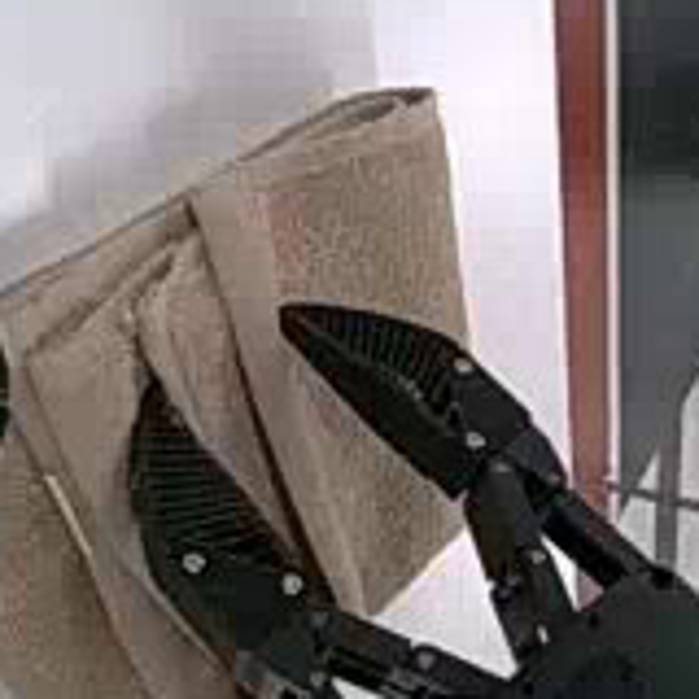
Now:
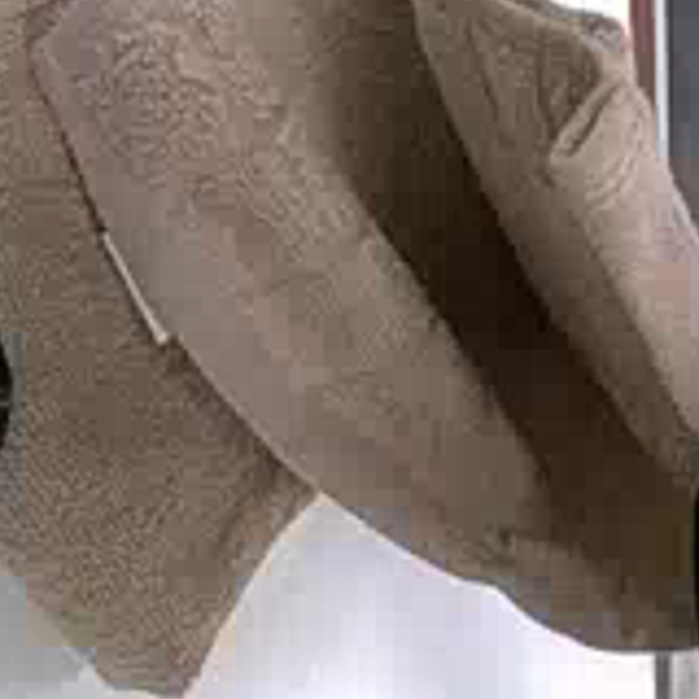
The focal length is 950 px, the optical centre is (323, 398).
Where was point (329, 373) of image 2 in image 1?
moved
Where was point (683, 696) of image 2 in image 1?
out of view
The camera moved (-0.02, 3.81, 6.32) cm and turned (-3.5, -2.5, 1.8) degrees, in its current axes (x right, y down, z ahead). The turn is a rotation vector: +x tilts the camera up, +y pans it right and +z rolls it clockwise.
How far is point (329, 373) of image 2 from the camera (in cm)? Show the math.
Match in image 1: it moved, so can't triangulate
Depth by eye ≈ 20.1 cm
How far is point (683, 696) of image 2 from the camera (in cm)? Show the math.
Match in image 1: out of view, so can't triangulate
Depth by eye ≈ 475.3 cm
